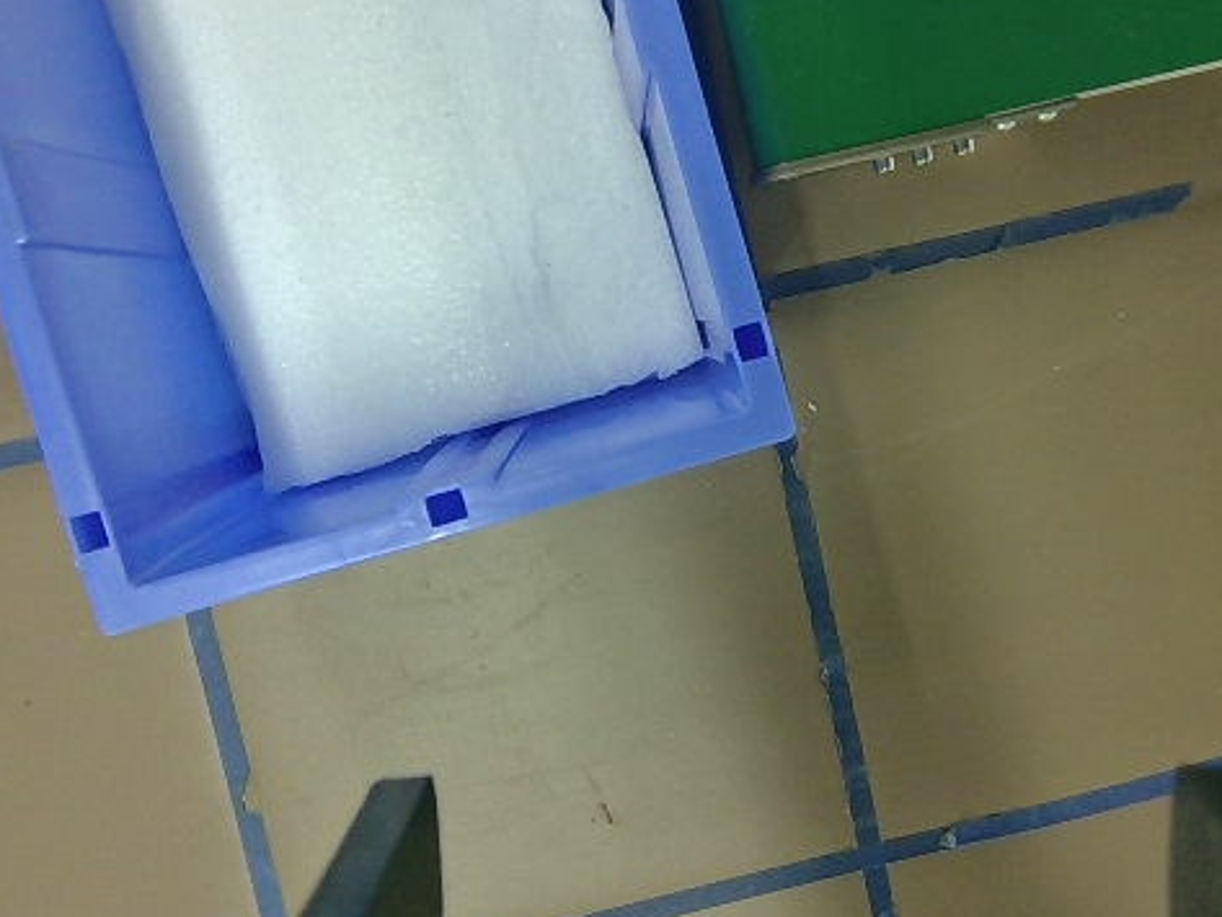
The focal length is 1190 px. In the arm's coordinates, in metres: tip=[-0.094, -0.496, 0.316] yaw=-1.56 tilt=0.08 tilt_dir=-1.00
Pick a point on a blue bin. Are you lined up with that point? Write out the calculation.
Blue bin: pixel (122, 365)
Going straight down, the gripper lands at: (679, 467)
Offset right in the picture ≈ -0.172 m
Offset up in the picture ≈ 0.049 m
Picture right, in the arm's axes = (cos(yaw), sin(yaw)) = (cos(-1.56), sin(-1.56)) = (0.011, -1.000)
Picture up, in the arm's axes = (-sin(yaw), cos(yaw)) = (1.000, 0.011)
Move = offset right * picture right + offset up * picture up = -0.172 * (0.011, -1.000) + 0.049 * (1.000, 0.011) = (0.047, 0.173) m
New position = tip + move = (-0.094, -0.496) + (0.047, 0.173) = (-0.047, -0.323) m
Distance to move = sqrt(0.047^2 + 0.173^2) = 0.179 m
Lined up (within 0.02 m)? 0.179 >= 0.02, so no
